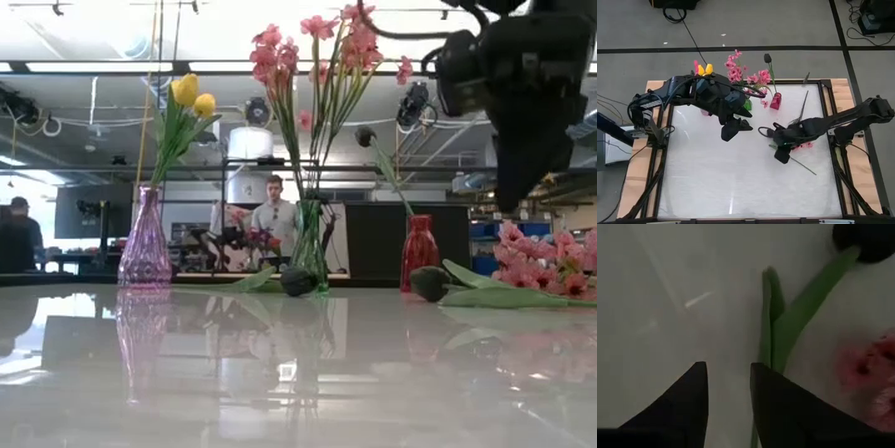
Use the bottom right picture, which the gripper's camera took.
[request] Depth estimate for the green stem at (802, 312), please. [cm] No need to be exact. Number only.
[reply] 16
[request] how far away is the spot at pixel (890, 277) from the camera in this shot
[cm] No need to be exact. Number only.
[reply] 17
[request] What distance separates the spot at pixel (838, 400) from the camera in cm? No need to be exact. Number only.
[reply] 18
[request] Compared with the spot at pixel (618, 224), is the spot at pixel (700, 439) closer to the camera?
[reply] Yes.
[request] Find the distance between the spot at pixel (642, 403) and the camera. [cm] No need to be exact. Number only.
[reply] 19
